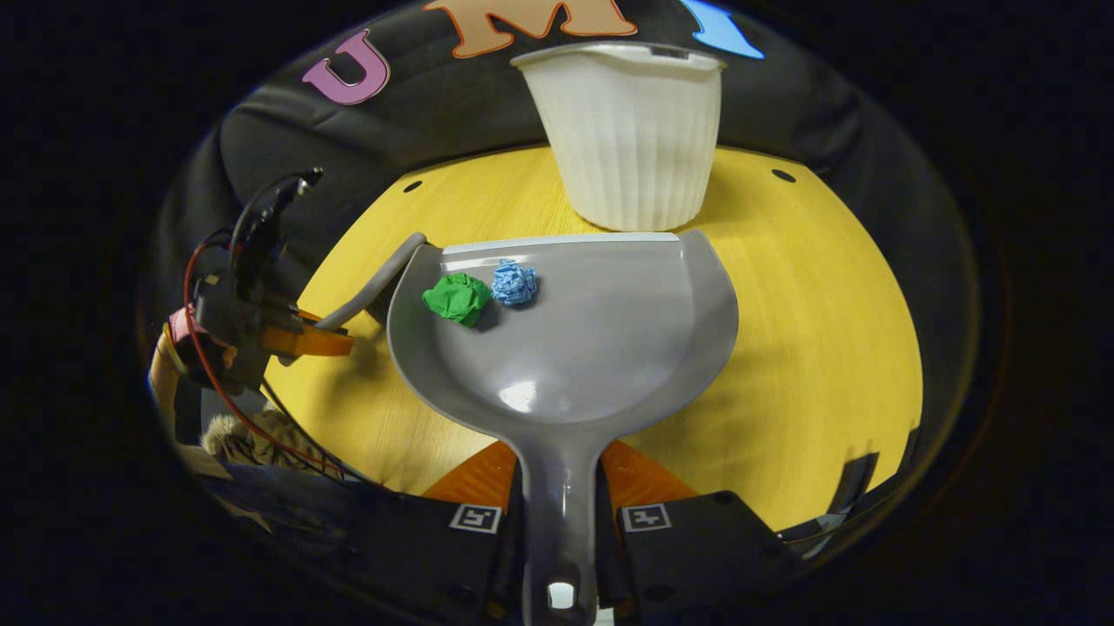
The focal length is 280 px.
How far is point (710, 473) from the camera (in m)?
0.134
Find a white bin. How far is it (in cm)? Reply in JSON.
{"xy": [628, 139], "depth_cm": 16.7}
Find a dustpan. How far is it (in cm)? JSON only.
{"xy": [574, 339], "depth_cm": 16.4}
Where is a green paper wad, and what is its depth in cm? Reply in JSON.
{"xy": [458, 298], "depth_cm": 17.0}
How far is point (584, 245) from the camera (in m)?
0.185
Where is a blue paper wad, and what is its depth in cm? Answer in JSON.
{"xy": [514, 283], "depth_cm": 17.1}
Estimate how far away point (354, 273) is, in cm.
36.0
